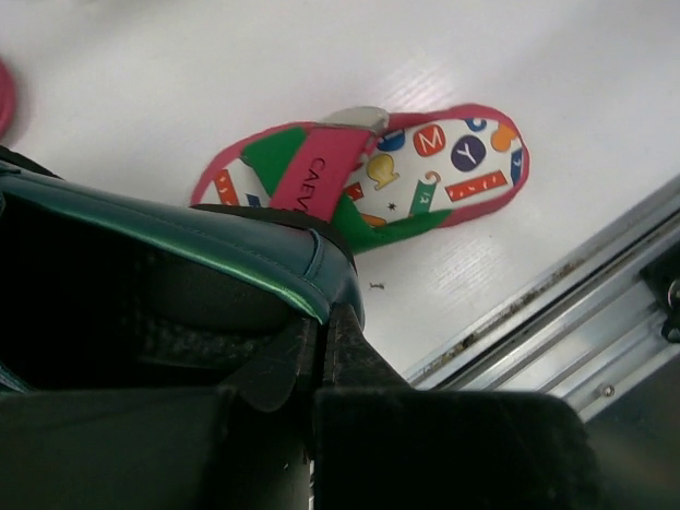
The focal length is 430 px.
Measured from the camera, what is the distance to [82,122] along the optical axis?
0.326 m

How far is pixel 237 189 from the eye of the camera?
301 mm

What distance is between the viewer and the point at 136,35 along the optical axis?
32.7cm

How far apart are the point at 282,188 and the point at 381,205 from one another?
0.260 ft

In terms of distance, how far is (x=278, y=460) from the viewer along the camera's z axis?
0.058m

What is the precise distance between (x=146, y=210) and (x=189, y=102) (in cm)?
22.6

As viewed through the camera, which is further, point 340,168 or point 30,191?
point 340,168

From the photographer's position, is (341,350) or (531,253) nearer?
(341,350)

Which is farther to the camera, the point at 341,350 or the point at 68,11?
the point at 68,11

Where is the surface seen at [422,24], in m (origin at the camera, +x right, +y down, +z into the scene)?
(0.065, -0.182, 0.337)

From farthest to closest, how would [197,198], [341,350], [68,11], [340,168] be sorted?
[68,11] > [197,198] > [340,168] > [341,350]

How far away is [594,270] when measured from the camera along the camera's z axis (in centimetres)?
35.3

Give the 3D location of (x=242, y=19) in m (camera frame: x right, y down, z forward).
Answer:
(-0.075, -0.182, 0.330)

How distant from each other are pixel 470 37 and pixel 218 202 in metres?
0.236

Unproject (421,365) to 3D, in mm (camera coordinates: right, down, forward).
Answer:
(67, 90, 347)

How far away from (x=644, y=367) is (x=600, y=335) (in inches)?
1.87

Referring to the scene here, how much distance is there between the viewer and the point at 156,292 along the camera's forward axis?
0.613 ft

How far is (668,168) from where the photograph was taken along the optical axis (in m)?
0.351

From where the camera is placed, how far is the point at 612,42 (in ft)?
1.132

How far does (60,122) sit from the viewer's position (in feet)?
1.068

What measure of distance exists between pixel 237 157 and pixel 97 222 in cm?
18.0

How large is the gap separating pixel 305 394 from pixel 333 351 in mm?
22

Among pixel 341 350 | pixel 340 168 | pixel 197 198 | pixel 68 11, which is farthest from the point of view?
pixel 68 11
